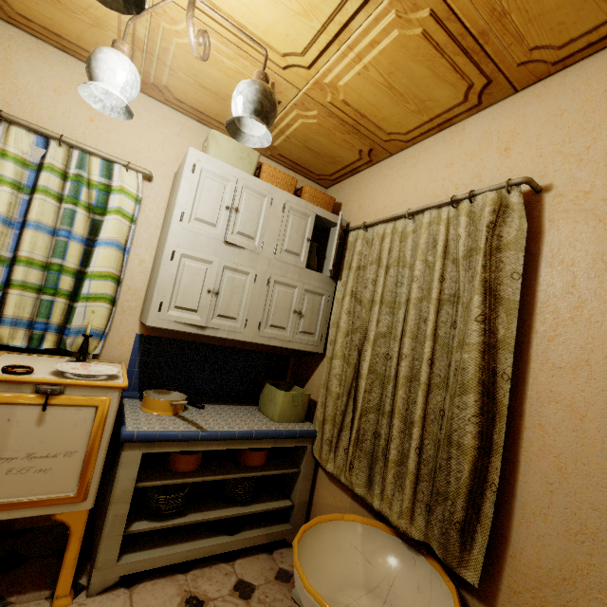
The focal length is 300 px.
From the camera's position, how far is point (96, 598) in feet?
4.94

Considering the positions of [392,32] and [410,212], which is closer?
[392,32]

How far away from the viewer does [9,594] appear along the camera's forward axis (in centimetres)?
145

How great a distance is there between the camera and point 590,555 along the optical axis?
40.6 inches

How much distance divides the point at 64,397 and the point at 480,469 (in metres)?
1.87

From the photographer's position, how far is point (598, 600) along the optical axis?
3.26ft

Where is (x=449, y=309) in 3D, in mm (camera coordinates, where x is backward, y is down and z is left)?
(-1562, 32, -749)

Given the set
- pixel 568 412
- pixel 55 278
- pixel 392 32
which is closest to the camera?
pixel 568 412

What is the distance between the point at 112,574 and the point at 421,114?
3075mm

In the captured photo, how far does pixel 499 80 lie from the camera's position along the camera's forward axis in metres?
1.54

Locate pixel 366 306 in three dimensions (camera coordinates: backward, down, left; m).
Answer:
(-1.96, 0.02, -0.41)

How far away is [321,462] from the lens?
6.82 feet

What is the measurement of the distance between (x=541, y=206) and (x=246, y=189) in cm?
164

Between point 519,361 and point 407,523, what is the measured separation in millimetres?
938

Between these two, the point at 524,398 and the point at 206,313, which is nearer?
the point at 524,398

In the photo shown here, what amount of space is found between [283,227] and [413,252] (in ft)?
3.04

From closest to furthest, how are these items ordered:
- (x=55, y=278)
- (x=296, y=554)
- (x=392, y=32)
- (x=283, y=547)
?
(x=296, y=554) < (x=392, y=32) < (x=55, y=278) < (x=283, y=547)

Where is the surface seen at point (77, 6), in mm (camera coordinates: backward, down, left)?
(-1581, -1549, 1178)

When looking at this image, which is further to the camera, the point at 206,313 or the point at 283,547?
the point at 283,547

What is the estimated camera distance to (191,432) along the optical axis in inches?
67.8

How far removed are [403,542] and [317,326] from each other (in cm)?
140

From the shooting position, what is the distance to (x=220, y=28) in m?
1.55

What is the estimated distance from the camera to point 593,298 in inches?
45.9
